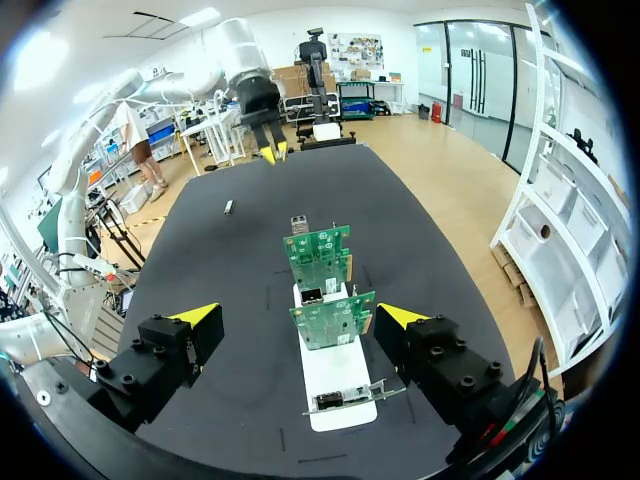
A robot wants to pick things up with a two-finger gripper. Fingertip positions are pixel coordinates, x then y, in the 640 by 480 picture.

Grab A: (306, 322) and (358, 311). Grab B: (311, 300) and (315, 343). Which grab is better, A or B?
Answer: B

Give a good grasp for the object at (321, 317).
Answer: [[283, 324], [380, 307]]

